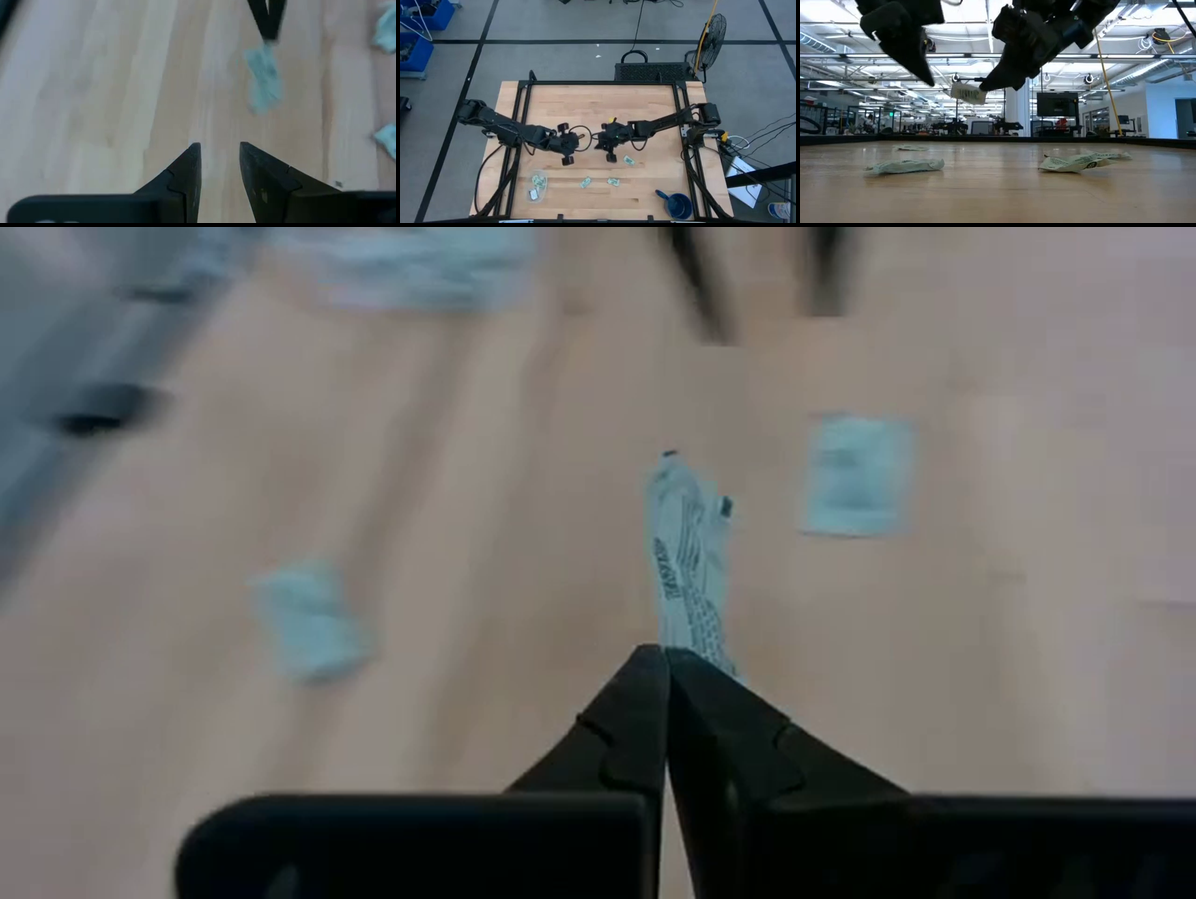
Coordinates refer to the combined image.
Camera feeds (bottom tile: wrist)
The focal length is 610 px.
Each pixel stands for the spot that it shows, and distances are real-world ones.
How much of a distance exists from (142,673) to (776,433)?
27.5cm

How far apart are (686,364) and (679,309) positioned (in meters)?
0.041

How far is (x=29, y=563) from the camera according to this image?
271mm

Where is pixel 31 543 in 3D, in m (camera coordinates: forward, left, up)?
(0.278, 0.263, 0.011)

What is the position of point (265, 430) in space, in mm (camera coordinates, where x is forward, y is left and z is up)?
(300, 167, 68)

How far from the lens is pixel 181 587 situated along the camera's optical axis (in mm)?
255

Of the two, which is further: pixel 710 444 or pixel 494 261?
pixel 494 261

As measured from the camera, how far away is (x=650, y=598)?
0.227 meters

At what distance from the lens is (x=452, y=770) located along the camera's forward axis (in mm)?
203

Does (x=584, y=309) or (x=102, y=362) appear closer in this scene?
(x=584, y=309)

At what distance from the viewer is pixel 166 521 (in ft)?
0.903

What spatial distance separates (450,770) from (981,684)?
17.8 centimetres

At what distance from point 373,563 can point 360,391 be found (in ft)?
0.360

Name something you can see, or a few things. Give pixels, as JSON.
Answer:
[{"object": "sachet", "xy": [690, 626]}]

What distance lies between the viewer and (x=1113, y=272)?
0.290 metres

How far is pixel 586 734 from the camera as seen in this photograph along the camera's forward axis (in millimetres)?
72

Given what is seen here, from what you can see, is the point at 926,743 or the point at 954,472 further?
the point at 954,472

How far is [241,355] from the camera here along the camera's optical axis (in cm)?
33.5
